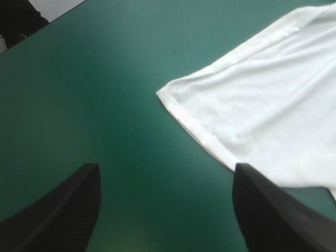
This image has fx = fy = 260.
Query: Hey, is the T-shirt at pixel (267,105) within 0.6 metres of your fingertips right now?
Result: yes
